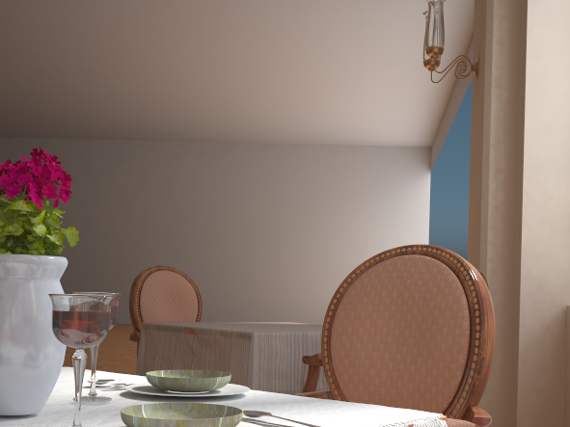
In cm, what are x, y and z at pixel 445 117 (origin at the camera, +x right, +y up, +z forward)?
(273, 164, 1455)

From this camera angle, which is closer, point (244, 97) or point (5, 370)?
point (5, 370)

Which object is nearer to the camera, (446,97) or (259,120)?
(446,97)

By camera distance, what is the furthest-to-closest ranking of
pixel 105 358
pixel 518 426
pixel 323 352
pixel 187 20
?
pixel 187 20 → pixel 105 358 → pixel 518 426 → pixel 323 352

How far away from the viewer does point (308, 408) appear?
1.07 meters

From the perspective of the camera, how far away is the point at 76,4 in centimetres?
1004

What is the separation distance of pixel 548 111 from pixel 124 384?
286 centimetres

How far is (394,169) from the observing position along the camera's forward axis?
18.3 metres

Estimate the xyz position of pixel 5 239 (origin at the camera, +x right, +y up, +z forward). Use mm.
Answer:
(-301, -29, 942)

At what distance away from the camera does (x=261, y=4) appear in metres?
9.71

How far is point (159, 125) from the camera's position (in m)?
17.2

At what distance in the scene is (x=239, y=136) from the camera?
1798cm

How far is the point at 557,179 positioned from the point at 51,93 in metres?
12.3

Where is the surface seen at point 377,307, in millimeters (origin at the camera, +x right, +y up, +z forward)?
(189, -192, 1726)

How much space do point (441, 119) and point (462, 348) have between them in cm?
1415

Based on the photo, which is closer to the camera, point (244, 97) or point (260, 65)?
point (260, 65)

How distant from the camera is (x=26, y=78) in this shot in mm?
13731

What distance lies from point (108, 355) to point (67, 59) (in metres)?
4.58

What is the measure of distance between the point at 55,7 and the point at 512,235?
25.4 ft

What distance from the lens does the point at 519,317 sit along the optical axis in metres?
3.59

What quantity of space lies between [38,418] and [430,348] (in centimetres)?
88

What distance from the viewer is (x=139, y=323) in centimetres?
407

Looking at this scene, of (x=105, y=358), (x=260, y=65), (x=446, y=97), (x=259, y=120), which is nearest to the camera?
(x=105, y=358)
